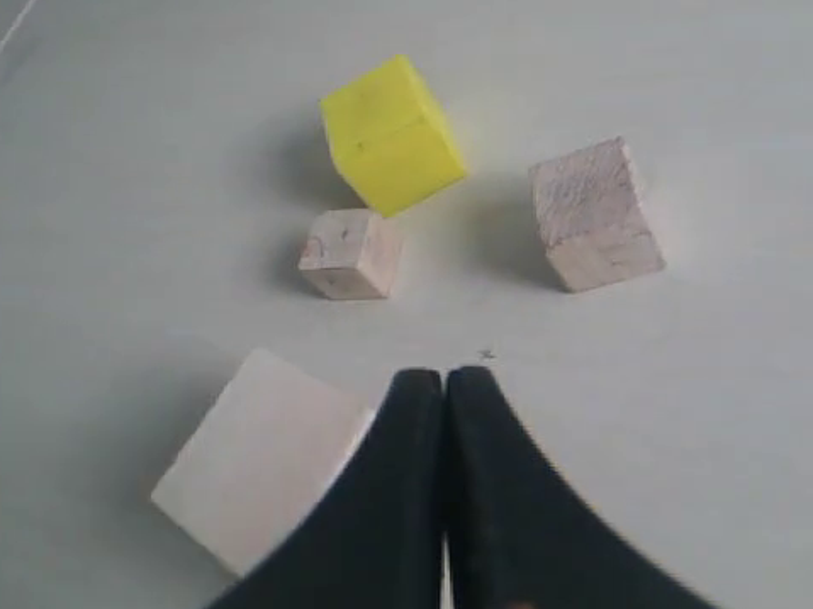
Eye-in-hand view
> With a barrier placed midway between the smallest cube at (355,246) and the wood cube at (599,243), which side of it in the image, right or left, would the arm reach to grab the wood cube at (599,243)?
right
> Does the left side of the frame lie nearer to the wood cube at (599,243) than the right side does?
no
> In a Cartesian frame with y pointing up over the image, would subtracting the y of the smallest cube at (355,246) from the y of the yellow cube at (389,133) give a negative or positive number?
positive
